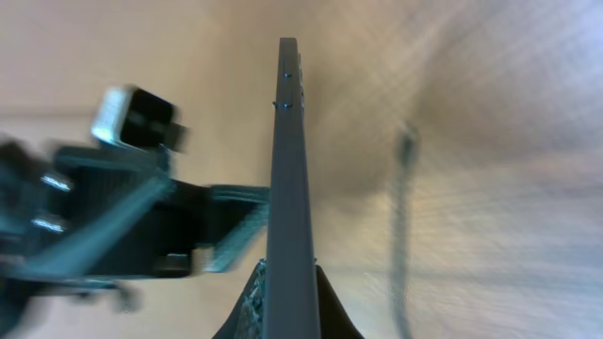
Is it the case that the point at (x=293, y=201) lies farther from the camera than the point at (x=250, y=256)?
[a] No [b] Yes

[a]

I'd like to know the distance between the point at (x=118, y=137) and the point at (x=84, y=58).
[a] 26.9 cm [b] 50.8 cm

[b]

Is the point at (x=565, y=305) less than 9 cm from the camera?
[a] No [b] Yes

[a]

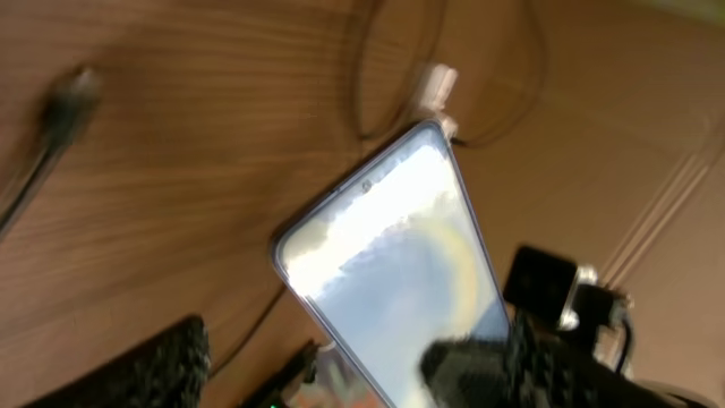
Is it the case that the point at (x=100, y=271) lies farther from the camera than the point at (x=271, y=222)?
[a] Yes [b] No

[b]

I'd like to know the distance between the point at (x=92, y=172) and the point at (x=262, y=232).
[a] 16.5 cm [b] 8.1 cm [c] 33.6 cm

[a]

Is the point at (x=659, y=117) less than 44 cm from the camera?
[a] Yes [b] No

[b]

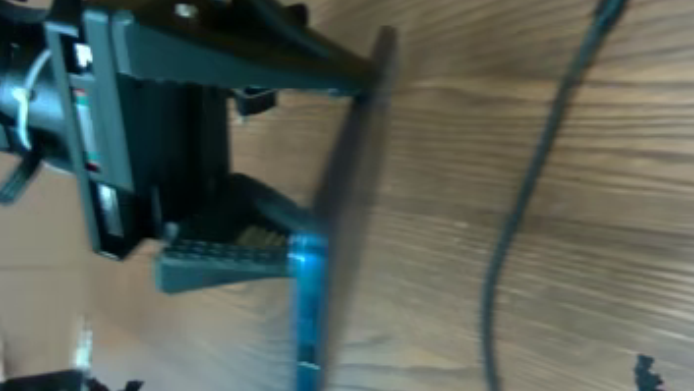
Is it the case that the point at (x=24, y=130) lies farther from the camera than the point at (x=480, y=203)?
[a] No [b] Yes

[a]

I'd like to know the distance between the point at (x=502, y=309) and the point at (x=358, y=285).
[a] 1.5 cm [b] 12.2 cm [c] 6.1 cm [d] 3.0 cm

[b]

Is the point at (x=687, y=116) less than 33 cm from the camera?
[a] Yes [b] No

[a]

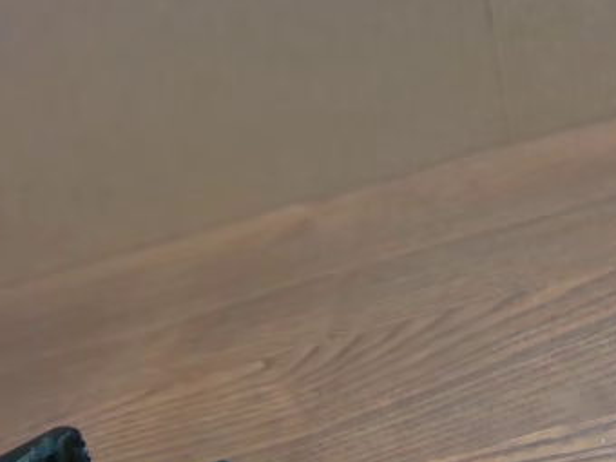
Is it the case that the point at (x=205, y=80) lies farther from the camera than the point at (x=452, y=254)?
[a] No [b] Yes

[b]

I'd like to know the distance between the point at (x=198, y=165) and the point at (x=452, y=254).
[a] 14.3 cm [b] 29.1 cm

[b]

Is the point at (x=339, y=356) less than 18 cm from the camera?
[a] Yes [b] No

[b]

